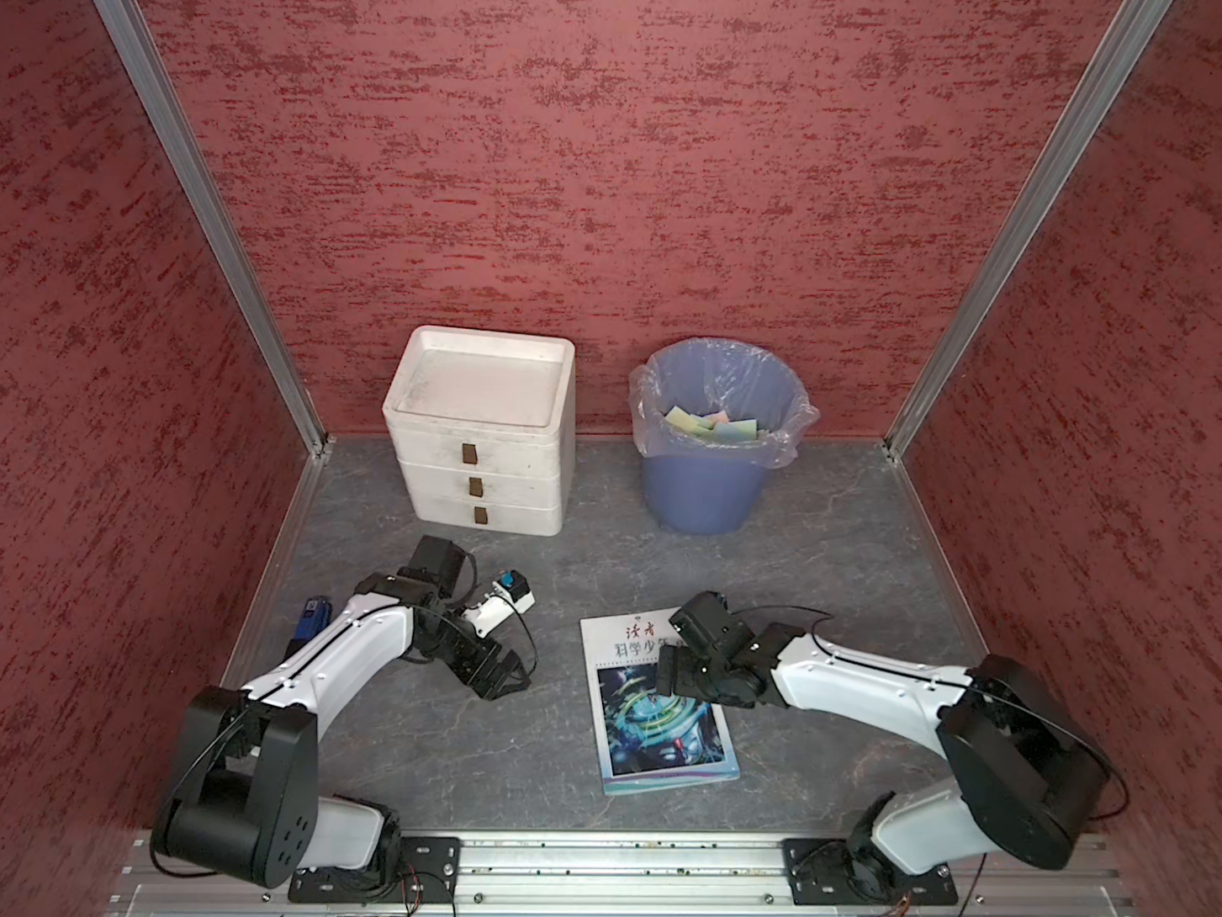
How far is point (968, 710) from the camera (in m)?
0.458
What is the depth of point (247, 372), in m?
1.030
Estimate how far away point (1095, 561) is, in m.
0.801
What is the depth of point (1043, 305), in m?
0.889
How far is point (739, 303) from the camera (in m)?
1.026
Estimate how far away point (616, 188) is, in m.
0.880
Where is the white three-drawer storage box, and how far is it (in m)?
(481, 421), 0.916 m
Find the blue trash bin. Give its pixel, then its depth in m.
(703, 487), 0.983 m
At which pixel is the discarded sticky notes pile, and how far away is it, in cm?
(715, 424), 106.6 cm
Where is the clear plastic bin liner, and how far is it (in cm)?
(702, 397), 106.3 cm
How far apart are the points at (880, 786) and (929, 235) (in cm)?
81.3
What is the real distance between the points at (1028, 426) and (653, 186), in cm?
66.4
